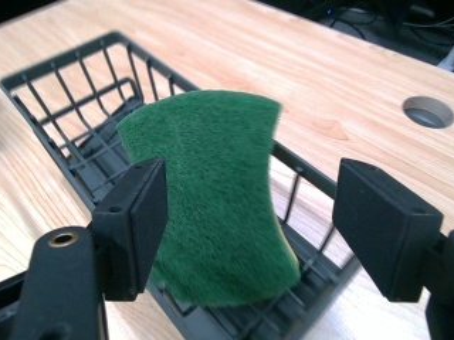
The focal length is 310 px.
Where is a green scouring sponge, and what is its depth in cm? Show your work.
Position in the image: (217, 197)
Endpoints: (196, 90), (220, 306)
Apparent size = √((220 − 196)² + (306 − 90)²) = 217 px
Physical size ≈ 9.9 cm
Depth = focal length × physical size / apparent size = 310 × 9.9 / 217 = 14.1 cm
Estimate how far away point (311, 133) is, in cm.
30.3
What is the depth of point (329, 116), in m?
0.317
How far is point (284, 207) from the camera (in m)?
0.252
